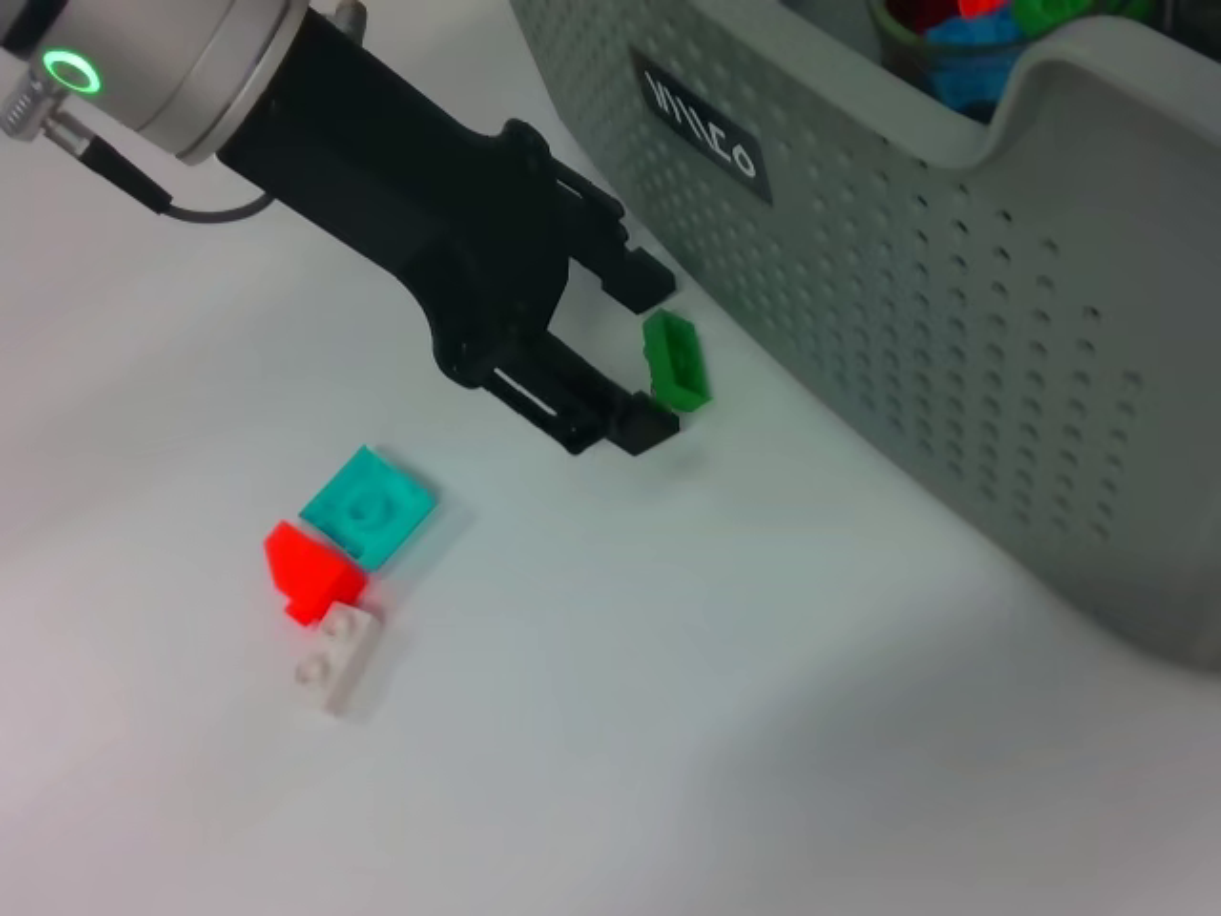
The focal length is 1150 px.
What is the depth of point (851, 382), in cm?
31.7
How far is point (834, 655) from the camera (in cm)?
32.2
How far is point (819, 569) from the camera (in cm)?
33.6
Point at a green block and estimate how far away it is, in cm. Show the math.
Pixel: (672, 342)
Edge pixels: (665, 312), (686, 411)
Apparent size = √((686 − 665)² + (411 − 312)²) = 101 px
Real size ≈ 3.3 cm
Depth = focal length × real size ÷ apparent size = 1150 × 3.3 ÷ 101 = 37.6 cm
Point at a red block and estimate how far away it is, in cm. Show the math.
Pixel: (315, 577)
Edge pixels: (267, 557), (348, 604)
Apparent size = √((348 − 267)² + (604 − 557)²) = 94 px
Real size ≈ 3.0 cm
Depth = focal length × real size ÷ apparent size = 1150 × 3.0 ÷ 94 = 36.7 cm
